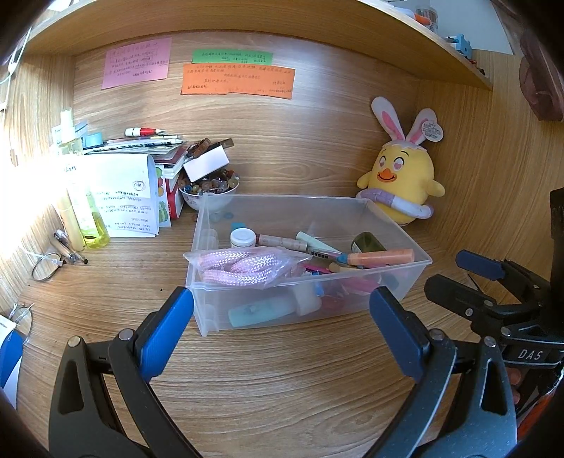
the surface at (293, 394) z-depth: 14.8 cm.
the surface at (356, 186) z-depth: 50.5 cm.
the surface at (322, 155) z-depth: 44.2 cm.
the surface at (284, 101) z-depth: 36.2 cm.
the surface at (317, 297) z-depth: 18.8 cm.
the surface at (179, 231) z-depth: 32.2 cm.
